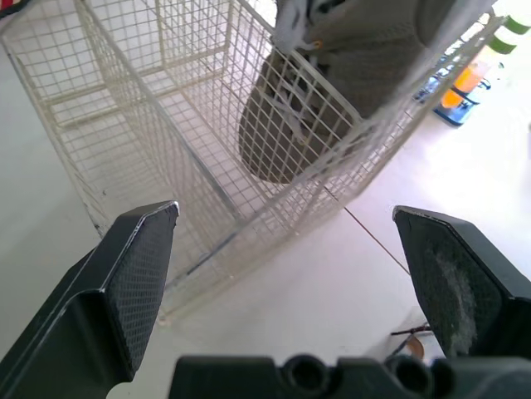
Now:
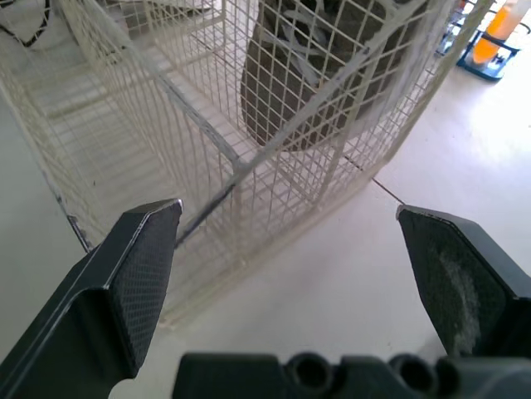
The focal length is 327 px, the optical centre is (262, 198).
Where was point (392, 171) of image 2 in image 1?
[361, 202]
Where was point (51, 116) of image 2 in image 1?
[67, 125]
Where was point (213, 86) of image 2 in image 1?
[212, 111]
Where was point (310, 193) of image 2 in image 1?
[291, 219]
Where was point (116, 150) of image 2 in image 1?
[123, 165]
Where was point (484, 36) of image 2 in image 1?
[452, 88]
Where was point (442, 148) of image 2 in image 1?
[406, 184]
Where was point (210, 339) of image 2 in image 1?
[199, 338]
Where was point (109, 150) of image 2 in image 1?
[117, 165]
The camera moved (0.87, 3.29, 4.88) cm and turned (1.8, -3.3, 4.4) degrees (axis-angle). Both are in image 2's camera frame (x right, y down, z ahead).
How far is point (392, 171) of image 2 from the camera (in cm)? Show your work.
In image 1: (361, 202)
Lens distortion: small
Corrected for the turn = (361, 202) rotated by (-1.8, 3.3, -4.4) degrees = (382, 204)
Disparity in y = 204 − 171 = 33 px
Pixels from centre = 204 − 198 = 6 px
Depth = (focal length × move down − pixels from centre × move ahead) ÷ disparity = (327 × 3.29 − 6 × 4.88) ÷ 33 = (1075.83 − 29.28) ÷ 33 = 1046.55 ÷ 33 = 31.7 cm
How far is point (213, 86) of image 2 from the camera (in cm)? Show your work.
In image 1: (212, 111)
Lens distortion: small
Corrected for the turn = (212, 111) rotated by (-1.8, 3.3, -4.4) degrees = (225, 126)
Disparity in y = 126 − 86 = 40 px
Pixels from centre = 126 − 198 = -72 px
Depth = (focal length × move down − pixels from centre × move ahead) ÷ disparity = (327 × 3.29 − (-72) × 4.88) ÷ 40 = (1075.83 − (-351.36)) ÷ 40 = 1427.19 ÷ 40 = 35.7 cm
